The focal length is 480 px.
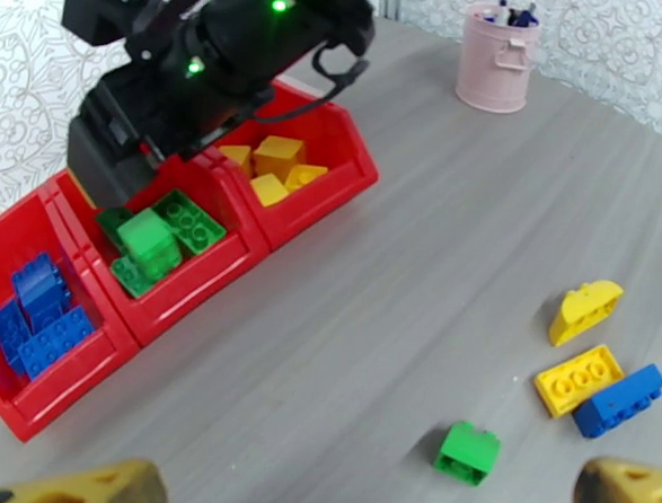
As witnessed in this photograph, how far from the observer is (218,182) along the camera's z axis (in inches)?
13.24

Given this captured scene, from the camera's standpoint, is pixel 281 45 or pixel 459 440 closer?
pixel 281 45

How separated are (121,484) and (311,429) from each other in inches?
8.81

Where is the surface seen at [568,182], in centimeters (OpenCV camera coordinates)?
(24.6, -7.4, 44.2)

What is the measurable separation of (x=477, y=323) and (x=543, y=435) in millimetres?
99

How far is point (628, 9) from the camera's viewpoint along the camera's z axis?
0.506 metres

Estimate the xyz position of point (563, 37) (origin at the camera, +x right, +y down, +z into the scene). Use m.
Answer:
(0.359, -0.342, 0.616)

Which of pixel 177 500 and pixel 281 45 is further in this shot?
pixel 177 500

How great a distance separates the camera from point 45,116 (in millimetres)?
480

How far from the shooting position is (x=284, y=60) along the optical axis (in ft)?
0.676

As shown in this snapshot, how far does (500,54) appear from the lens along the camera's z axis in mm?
475

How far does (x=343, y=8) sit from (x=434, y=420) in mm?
245

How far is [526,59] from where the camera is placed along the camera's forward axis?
18.70 inches

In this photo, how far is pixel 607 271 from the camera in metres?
0.360

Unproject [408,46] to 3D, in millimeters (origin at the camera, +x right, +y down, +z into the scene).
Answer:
(118, -320, 679)

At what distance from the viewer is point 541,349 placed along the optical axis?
0.315m

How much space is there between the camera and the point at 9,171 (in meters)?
0.473

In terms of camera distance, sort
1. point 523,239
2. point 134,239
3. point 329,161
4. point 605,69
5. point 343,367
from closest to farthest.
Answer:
point 343,367
point 134,239
point 523,239
point 329,161
point 605,69

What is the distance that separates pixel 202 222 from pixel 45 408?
0.656 ft

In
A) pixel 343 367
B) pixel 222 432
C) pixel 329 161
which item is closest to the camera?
pixel 222 432

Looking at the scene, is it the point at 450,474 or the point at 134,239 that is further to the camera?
the point at 134,239

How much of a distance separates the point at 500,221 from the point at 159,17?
1.073ft

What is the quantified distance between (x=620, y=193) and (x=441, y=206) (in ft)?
0.685
